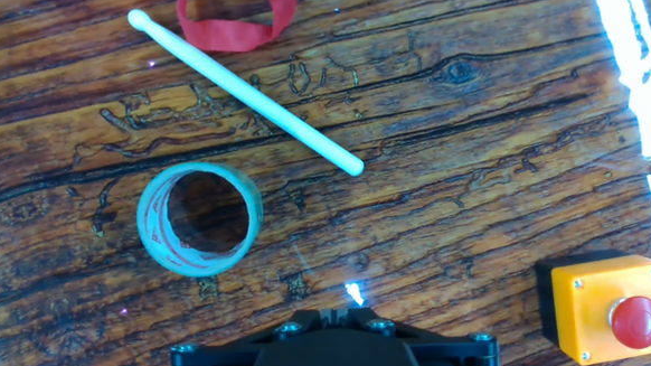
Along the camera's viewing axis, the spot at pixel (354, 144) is 44.2cm out.
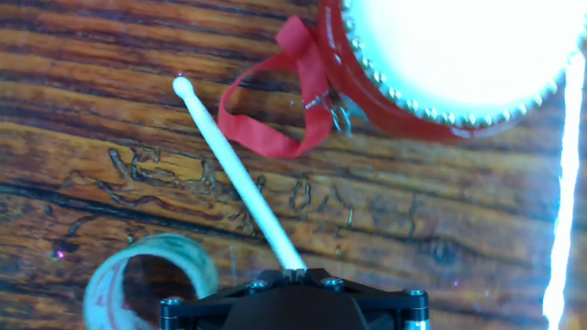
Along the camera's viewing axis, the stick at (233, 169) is 35.7cm out.
